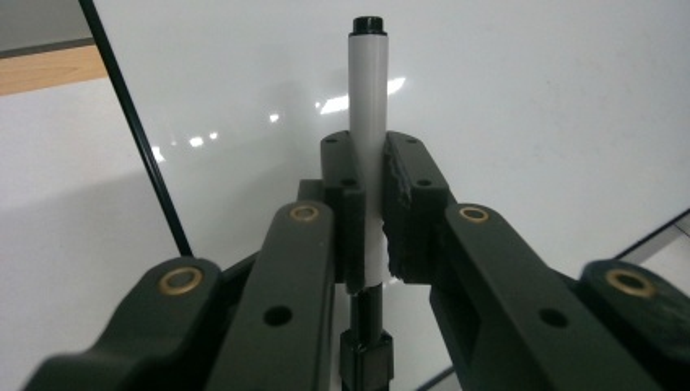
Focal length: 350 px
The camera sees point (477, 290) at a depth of 6.1 centimeters.
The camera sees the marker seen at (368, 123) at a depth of 9.9 centimeters.
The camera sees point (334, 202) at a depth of 8.1 centimeters.
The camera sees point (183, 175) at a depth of 10.6 centimeters.
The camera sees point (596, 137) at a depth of 17.4 centimeters.
